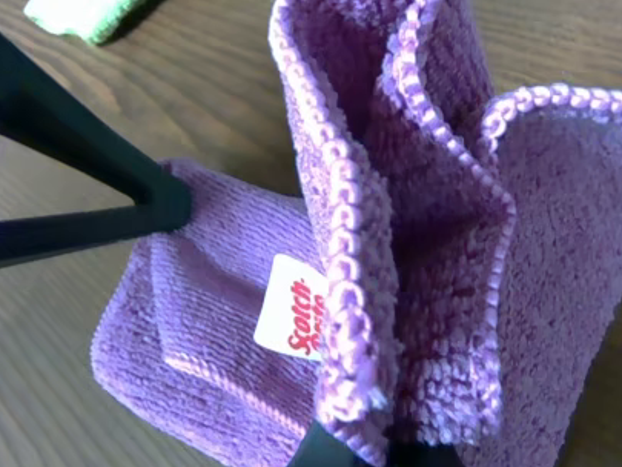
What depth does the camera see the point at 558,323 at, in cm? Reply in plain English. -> Looking through the camera, the point at 558,323 is about 12.2 cm away.
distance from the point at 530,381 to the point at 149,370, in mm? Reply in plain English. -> Measured point to point, the point at 530,381 and the point at 149,370 are 131 mm apart.
